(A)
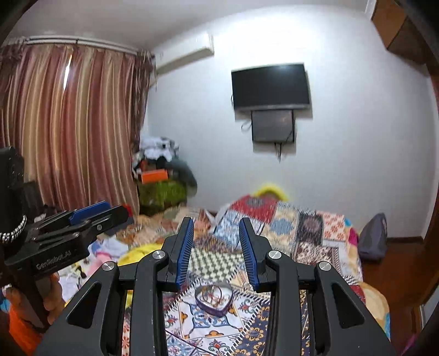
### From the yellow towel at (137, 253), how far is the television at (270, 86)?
Approximately 1.60 m.

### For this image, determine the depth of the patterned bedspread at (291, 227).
Approximately 0.77 m.

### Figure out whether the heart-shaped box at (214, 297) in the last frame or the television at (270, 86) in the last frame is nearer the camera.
The heart-shaped box.

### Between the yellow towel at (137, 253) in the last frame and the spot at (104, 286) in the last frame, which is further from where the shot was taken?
The yellow towel at (137, 253) in the last frame.

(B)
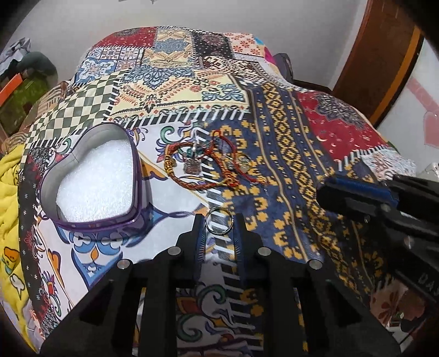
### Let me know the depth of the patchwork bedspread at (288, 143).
Approximately 0.19 m.

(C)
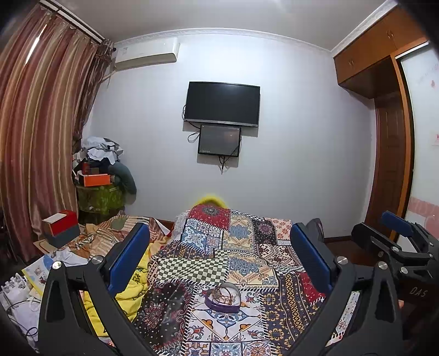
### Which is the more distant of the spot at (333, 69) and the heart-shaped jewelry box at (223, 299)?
The spot at (333, 69).

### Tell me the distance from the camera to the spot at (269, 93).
Approximately 1.59 m.

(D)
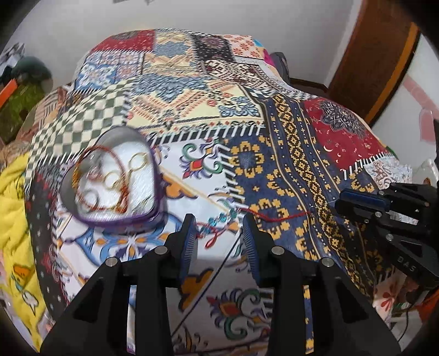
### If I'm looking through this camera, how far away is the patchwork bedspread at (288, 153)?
Approximately 0.20 m.

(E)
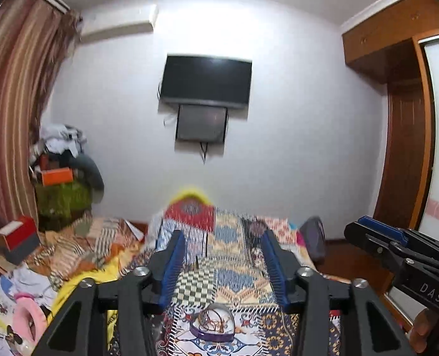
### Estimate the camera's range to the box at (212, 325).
Approximately 0.33 m.

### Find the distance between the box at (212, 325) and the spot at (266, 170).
Approximately 1.47 m.

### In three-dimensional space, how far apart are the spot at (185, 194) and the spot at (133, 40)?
Approximately 1.61 m.

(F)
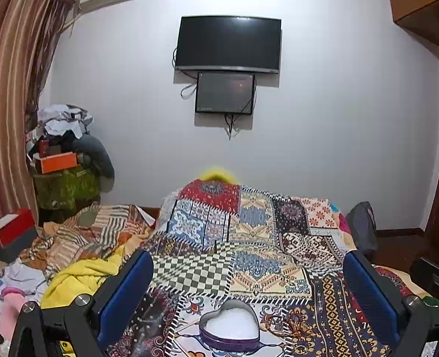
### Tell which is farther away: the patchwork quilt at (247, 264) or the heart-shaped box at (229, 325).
The patchwork quilt.

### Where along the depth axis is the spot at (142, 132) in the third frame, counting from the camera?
Approximately 1.69 m.

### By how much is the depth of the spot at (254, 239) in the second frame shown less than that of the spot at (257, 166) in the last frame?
1.57 m.

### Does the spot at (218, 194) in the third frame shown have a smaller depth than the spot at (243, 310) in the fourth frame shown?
No.

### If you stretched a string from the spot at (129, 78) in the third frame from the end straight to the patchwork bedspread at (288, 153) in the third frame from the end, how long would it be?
Approximately 0.28 m.

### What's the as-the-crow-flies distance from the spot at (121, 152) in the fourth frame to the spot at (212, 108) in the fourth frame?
Approximately 0.12 m.

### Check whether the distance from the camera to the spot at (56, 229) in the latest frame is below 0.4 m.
No.

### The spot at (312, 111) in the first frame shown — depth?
Approximately 1.24 m.

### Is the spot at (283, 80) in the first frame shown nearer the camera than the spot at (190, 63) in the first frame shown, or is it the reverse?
The spot at (283, 80) in the first frame shown.

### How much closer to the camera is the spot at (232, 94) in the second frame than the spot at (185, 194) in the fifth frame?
1.50 m.

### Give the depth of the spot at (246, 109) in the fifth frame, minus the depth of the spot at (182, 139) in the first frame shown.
-0.43 m.

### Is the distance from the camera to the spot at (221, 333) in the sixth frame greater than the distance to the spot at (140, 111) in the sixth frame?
No.

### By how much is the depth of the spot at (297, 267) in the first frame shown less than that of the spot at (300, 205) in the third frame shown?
1.66 m.

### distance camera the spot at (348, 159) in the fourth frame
Approximately 0.18 m.

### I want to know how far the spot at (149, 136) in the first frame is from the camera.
Approximately 2.28 m.

